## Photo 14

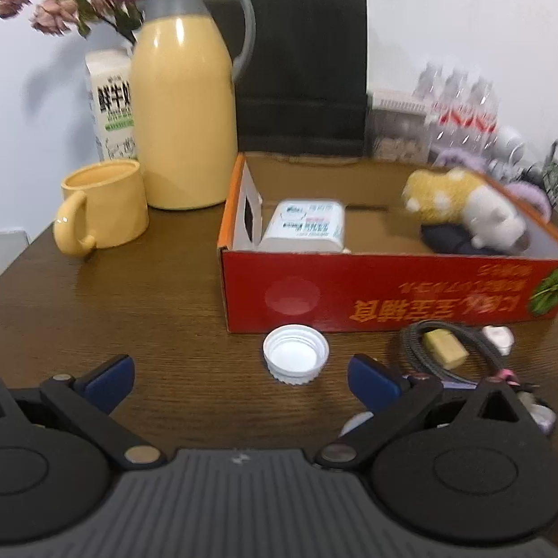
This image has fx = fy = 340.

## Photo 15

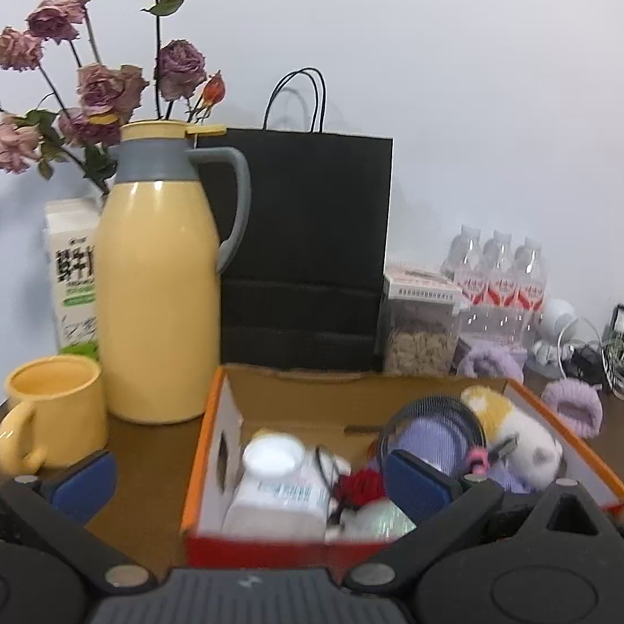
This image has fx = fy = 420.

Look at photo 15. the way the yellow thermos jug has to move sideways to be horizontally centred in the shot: right.
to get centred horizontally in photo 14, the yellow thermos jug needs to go right.
